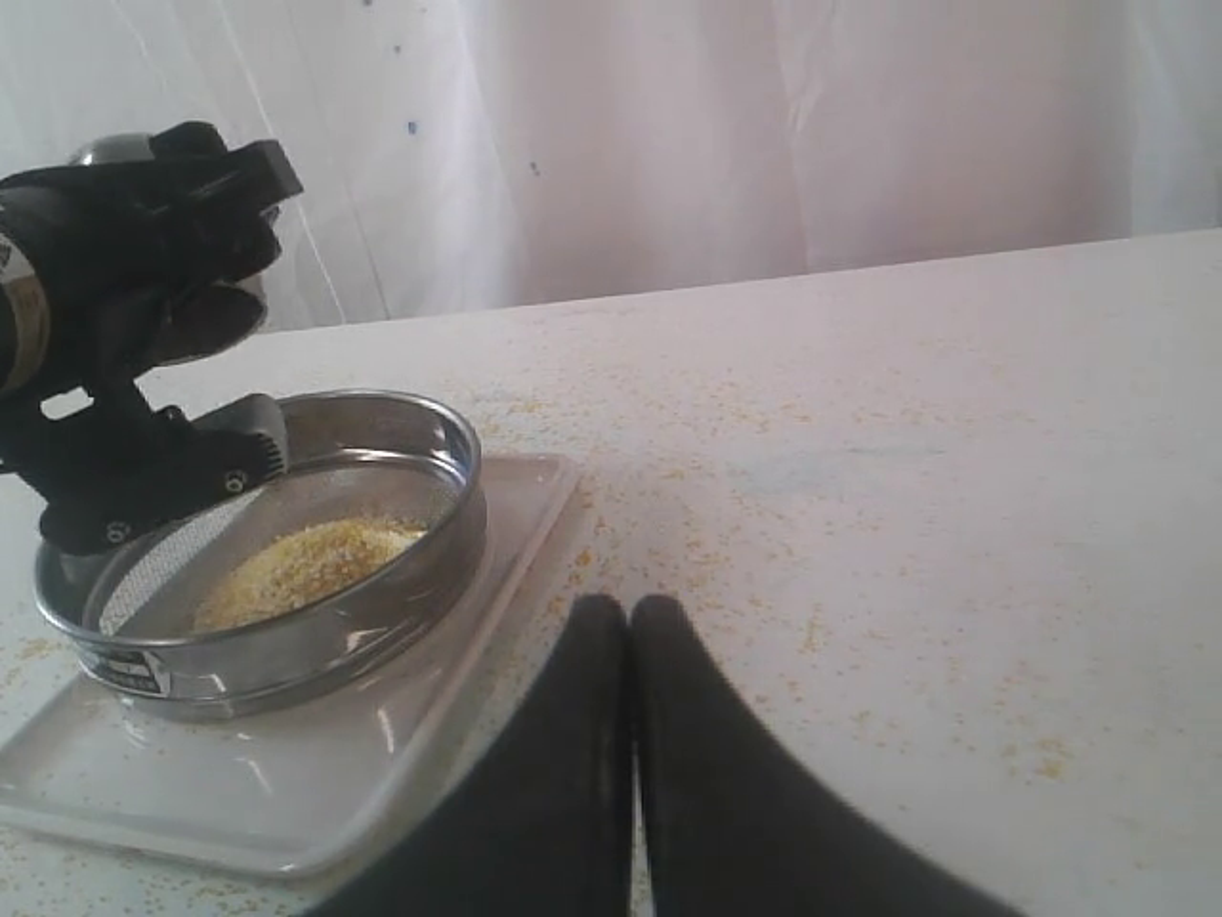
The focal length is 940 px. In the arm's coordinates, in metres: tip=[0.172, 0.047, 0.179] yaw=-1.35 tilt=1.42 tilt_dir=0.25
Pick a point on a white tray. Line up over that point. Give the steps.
White tray: at (287, 784)
Where the gripper would land: below the image
Offset right in the image ≈ -0.154 m
Offset up in the image ≈ 0.158 m
Image right, in the arm's axes = (cos(yaw), sin(yaw)) = (cos(-1.35), sin(-1.35)) = (0.219, -0.976)
Image up, in the arm's axes = (-sin(yaw), cos(yaw)) = (0.976, 0.219)
Move = offset right · image right + offset up · image up = -0.154 · (0.219, -0.976) + 0.158 · (0.976, 0.219) = (0.120, 0.185) m
New position = tip + move = (0.172, 0.047) + (0.120, 0.185) = (0.292, 0.232) m
Length of the move = √(0.120² + 0.185²) = 0.221 m
Lined up to begin with (within 0.02 m)? 0.221 ≥ 0.02, so no
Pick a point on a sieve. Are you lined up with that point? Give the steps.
Sieve: at (365, 442)
Where the gripper would land: below the image
Offset right in the image ≈ -0.169 m
Offset up in the image ≈ 0.382 m
Image right, in the arm's axes = (cos(yaw), sin(yaw)) = (cos(-1.35), sin(-1.35)) = (0.219, -0.976)
Image up, in the arm's axes = (-sin(yaw), cos(yaw)) = (0.976, 0.219)
Move = offset right · image right + offset up · image up = -0.169 · (0.219, -0.976) + 0.382 · (0.976, 0.219) = (0.336, 0.249) m
New position = tip + move = (0.172, 0.047) + (0.336, 0.249) = (0.508, 0.296) m
Length of the move = √(0.336² + 0.249²) = 0.418 m
Lined up (within 0.02 m)? 0.418 ≥ 0.02, so no
